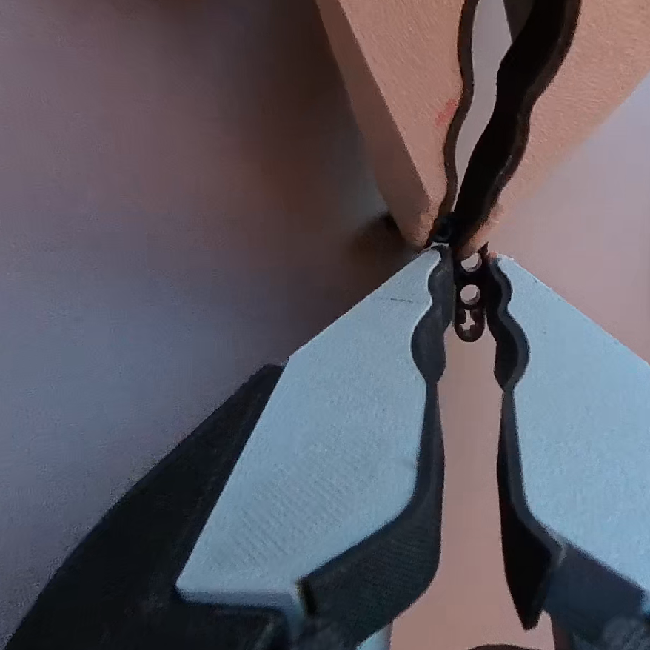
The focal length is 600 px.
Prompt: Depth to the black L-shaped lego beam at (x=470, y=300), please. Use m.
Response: 0.137 metres

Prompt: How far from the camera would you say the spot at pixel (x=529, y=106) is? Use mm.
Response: 94 millimetres

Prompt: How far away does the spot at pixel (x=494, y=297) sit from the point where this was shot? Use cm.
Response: 12.1 centimetres

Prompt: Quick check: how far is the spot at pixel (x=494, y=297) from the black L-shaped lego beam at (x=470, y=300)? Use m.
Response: 0.016 metres

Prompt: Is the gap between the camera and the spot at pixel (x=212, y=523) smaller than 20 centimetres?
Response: yes

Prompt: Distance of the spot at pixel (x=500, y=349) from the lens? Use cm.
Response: 10.6 centimetres

